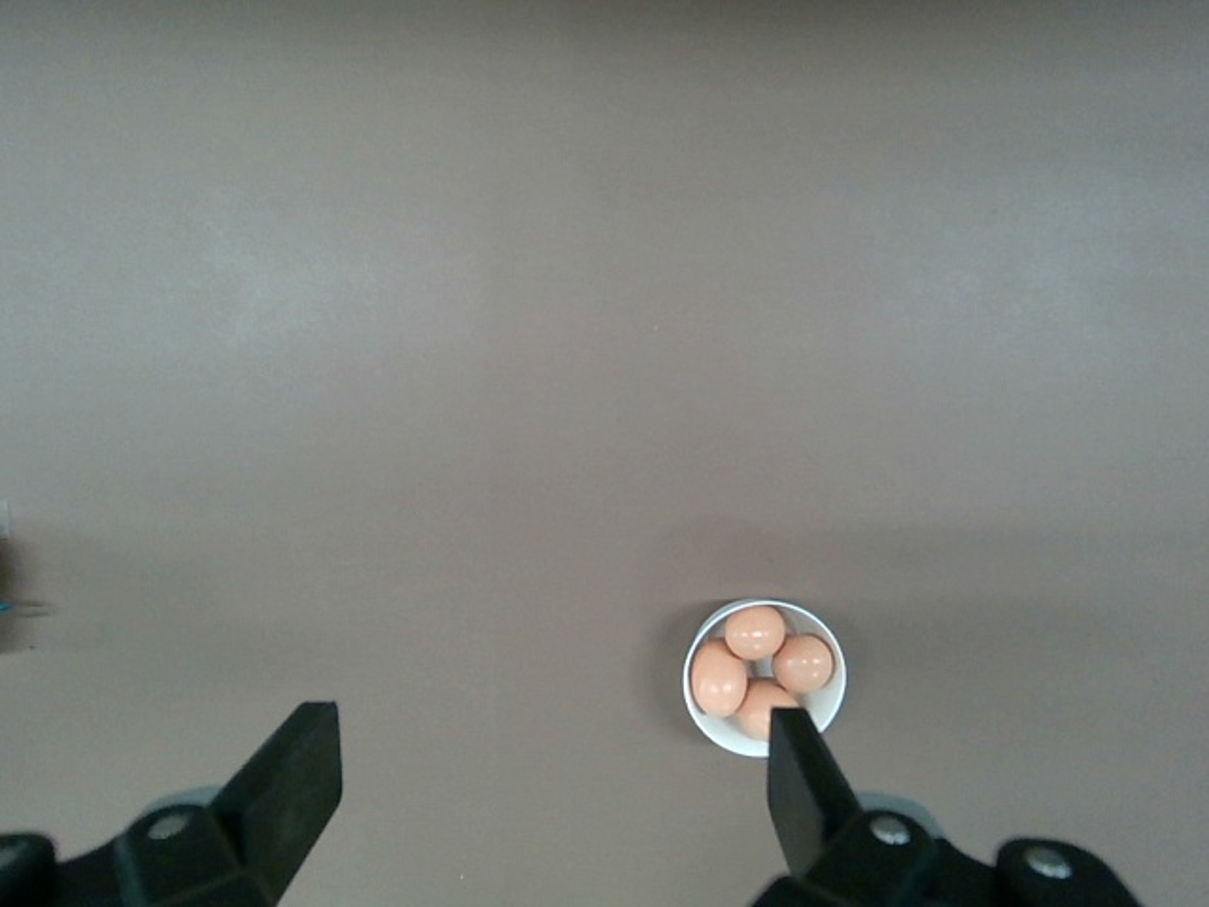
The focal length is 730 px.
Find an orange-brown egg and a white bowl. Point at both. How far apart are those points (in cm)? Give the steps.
Orange-brown egg: pixel (803, 666), depth: about 52.9 cm
White bowl: pixel (824, 700), depth: about 54.0 cm
Offset in the image plane: about 3.4 cm
Depth offset = 54.0 - 52.9 = 1.1 cm
Total distance = sqrt(offset in the image plane^2 + depth offset^2) = sqrt(3.4^2 + 1.1^2) = 3.6 cm
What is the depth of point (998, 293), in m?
0.546
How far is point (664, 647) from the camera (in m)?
0.574
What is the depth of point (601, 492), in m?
0.561
